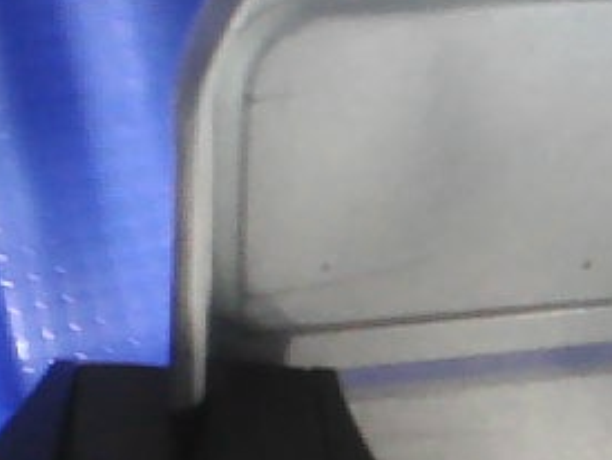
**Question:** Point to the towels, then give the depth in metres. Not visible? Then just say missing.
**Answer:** missing

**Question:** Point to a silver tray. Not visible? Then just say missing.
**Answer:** <597, 213>

